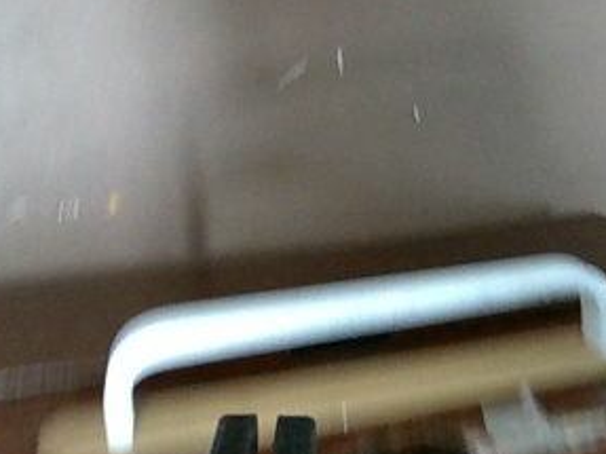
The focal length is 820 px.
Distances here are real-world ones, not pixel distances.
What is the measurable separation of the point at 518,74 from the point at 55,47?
0.222 meters

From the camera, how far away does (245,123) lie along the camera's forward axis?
383mm

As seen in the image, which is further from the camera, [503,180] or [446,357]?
[503,180]

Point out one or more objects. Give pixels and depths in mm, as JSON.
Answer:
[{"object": "white handle", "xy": [353, 307], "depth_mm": 253}, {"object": "pale wood strip", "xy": [332, 406], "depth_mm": 253}]

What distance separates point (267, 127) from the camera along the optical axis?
0.385m

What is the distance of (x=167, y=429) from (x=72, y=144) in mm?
166

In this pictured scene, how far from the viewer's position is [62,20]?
35.4 centimetres

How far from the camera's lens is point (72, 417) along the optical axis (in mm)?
264

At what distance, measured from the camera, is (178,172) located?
0.382m

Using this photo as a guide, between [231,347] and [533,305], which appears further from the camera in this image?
[533,305]

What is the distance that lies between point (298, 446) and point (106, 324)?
19.6 cm

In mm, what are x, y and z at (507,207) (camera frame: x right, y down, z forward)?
(106, -10, 422)

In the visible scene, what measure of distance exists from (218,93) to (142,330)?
0.522 ft

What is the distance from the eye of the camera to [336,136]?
0.393 meters

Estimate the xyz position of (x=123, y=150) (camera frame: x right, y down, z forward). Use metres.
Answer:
(-0.082, -0.035, 0.374)

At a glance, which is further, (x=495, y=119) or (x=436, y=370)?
(x=495, y=119)

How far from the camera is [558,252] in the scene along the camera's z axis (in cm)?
37.8

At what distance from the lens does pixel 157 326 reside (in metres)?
0.248
